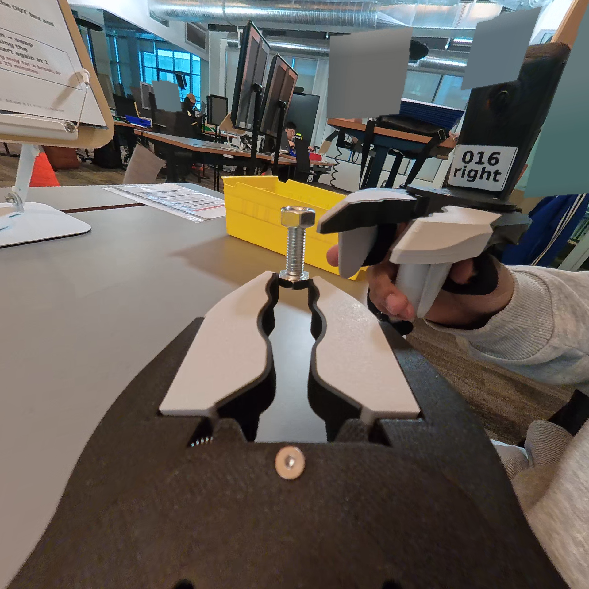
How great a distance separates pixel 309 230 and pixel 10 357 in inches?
14.17

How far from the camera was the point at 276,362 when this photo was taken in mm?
236

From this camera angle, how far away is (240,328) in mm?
90

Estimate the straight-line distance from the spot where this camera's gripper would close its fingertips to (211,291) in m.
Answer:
0.202

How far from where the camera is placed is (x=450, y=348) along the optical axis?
5.243 feet

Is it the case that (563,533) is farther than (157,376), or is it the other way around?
(563,533)

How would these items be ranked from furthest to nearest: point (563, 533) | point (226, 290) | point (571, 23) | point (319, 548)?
point (571, 23) > point (226, 290) > point (563, 533) > point (319, 548)

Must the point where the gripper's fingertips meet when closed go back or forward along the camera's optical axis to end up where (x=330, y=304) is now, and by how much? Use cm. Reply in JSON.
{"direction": "back", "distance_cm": 4.2}

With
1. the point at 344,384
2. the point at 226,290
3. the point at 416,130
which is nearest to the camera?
the point at 344,384

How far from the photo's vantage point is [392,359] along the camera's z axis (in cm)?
7.7

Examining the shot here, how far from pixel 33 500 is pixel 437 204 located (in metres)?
0.290

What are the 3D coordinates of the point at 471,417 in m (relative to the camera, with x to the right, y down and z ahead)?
(0.044, 0.031, 0.062)

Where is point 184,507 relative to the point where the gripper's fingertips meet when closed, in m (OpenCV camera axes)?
(-0.018, 0.047, -0.100)

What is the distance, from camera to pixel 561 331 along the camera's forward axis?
7.72 inches

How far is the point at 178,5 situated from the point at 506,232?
313.76 inches

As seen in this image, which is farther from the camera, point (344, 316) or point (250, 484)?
point (344, 316)

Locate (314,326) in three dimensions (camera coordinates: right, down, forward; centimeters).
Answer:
(0.9, 1.4, 10.7)

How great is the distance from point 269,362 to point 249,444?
0.026m

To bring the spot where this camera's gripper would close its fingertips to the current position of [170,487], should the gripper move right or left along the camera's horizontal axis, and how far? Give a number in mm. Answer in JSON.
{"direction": "left", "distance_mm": 22}

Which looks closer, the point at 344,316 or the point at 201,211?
the point at 344,316

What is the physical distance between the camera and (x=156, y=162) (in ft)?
7.971

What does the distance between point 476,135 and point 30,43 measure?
1.566 feet

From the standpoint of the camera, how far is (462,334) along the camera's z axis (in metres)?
0.223

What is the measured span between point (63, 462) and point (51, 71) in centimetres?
43.1

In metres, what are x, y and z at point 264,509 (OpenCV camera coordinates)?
(-0.005, 0.038, 0.044)

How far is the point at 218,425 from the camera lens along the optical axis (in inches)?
2.35

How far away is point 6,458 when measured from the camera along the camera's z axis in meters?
0.137
